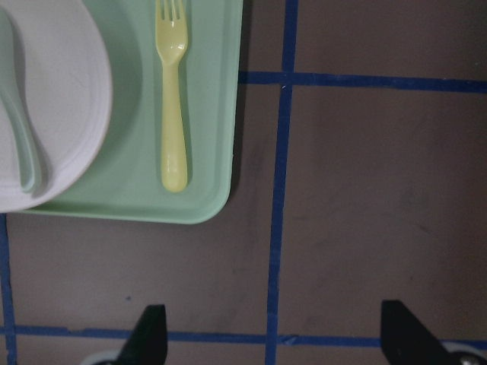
Question: How far forward, along the gripper's axis, is the fork located at (171, 26) from the tips of the jaws, in cm? Return JSON.
Answer: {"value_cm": 13.0}

Question: To center the plate located at (62, 57) on the gripper's axis, what sideways and vertical motion is required, in cm? Return JSON. Use signs: + is right and down.
Answer: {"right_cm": -15.7, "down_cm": -14.4}

Question: Sideways adjustment for the spoon, in cm? Return JSON. Use signs: + is right.
Answer: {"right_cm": -18.7}

Question: is the gripper right of the fork located at (171, 26)
Return JSON.
Answer: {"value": true}

